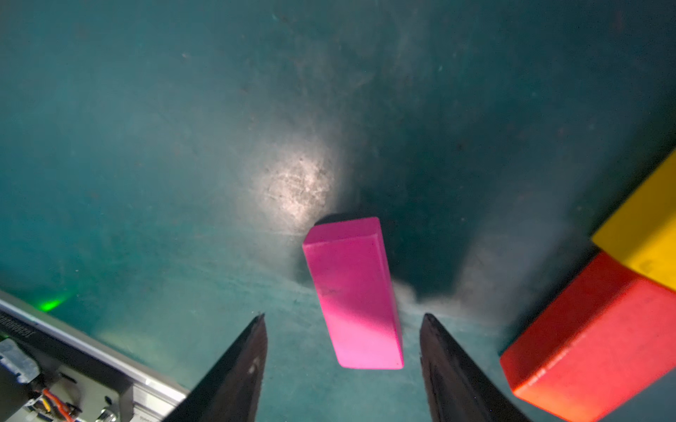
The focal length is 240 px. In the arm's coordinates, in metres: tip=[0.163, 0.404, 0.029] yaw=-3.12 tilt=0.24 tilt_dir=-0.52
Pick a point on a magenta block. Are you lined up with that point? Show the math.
Magenta block: pixel (352, 292)
Going straight down, the gripper lands at: (340, 329)
Offset right in the image ≈ 0.004 m
Offset up in the image ≈ 0.019 m
Image right, in the arm's axes = (cos(yaw), sin(yaw)) = (cos(-3.12), sin(-3.12)) = (-1.000, -0.022)
Image up, in the arm's axes = (-sin(yaw), cos(yaw)) = (0.022, -1.000)
Move = offset right × image right + offset up × image up = 0.004 × (-1.000, -0.022) + 0.019 × (0.022, -1.000) = (-0.004, -0.019) m
New position = tip + move = (0.163, 0.404) + (-0.004, -0.019) = (0.159, 0.385) m
Length of the move = √((-0.004)² + (-0.019)²) = 0.019 m
Lined up (within 0.02 m)? 0.019 < 0.02, so yes
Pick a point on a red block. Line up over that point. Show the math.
Red block: pixel (593, 346)
Going straight down, the gripper lands at: (340, 329)
Offset right in the image ≈ 0.087 m
Offset up in the image ≈ 0.010 m (measured parallel to the ground, though from here the point appears below the landing spot)
Image right, in the arm's axes = (cos(yaw), sin(yaw)) = (cos(-3.12), sin(-3.12)) = (-1.000, -0.022)
Image up, in the arm's axes = (-sin(yaw), cos(yaw)) = (0.022, -1.000)
Move = offset right × image right + offset up × image up = 0.087 × (-1.000, -0.022) + 0.010 × (0.022, -1.000) = (-0.087, -0.012) m
New position = tip + move = (0.163, 0.404) + (-0.087, -0.012) = (0.076, 0.392) m
Length of the move = √((-0.087)² + (-0.012)²) = 0.088 m
Lined up to begin with (within 0.02 m)? 0.088 ≥ 0.02, so no
